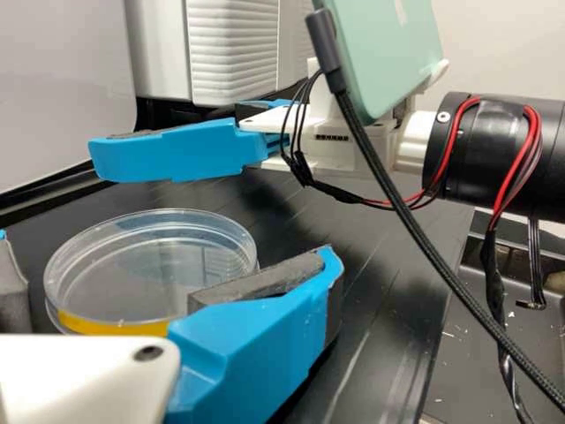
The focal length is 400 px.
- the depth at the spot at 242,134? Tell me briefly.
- Estimated at 8.6 inches.
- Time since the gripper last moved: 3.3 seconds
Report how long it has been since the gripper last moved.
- It has been 3.3 seconds since the gripper last moved.
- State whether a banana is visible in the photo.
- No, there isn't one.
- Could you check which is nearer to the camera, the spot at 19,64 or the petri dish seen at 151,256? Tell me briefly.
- The petri dish seen at 151,256 is closer.
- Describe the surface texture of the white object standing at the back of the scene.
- It has a ribbed surface with horizontal ridges.
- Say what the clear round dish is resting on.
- The clear round dish is resting on a black surface.
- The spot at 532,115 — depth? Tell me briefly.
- Estimated at 6.4 inches.
